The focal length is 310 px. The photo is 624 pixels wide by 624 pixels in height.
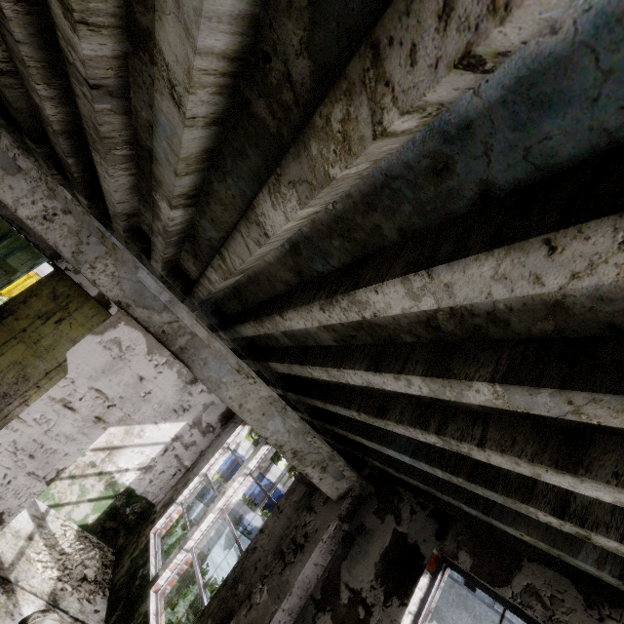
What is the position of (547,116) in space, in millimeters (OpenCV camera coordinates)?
(490, -407, 649)

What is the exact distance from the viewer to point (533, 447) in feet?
4.47

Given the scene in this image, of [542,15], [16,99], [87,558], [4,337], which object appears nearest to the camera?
[542,15]

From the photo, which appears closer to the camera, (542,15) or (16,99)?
(542,15)

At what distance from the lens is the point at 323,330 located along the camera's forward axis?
7.15ft

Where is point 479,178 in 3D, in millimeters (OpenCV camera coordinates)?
(440, -350, 821)

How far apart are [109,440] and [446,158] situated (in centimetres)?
948

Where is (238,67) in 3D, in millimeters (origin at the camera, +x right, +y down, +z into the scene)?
(-244, -808, 1032)

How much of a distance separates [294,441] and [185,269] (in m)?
2.23

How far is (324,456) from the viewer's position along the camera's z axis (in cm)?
359

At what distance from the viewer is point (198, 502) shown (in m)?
16.5

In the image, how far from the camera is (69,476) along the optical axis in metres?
7.33

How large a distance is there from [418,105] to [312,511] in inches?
171

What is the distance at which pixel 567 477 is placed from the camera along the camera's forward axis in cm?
125

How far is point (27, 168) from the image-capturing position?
8.53 ft

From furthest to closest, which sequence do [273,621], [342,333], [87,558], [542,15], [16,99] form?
[87,558]
[273,621]
[16,99]
[342,333]
[542,15]

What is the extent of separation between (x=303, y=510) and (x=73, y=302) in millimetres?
7603

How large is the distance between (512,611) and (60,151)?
16.3ft

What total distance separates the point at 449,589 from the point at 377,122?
50.3ft

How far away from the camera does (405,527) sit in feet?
10.4

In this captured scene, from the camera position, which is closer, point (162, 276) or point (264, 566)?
point (162, 276)

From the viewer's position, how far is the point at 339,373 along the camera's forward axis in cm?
210

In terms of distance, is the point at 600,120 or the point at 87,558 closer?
the point at 600,120
